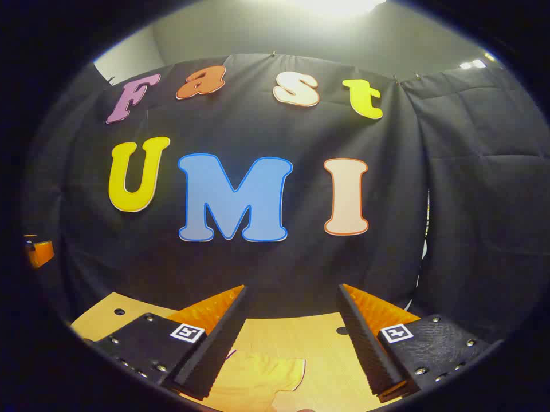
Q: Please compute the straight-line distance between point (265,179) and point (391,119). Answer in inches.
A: Going straight from point (265,179) to point (391,119) covers 22.6 in.
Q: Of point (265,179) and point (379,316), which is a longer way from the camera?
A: In this photo, of point (265,179) and point (379,316), the more distant one is point (265,179).
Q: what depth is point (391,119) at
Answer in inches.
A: In this image, the depth of point (391,119) is roughly 21.8 in.
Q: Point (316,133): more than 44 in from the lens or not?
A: No
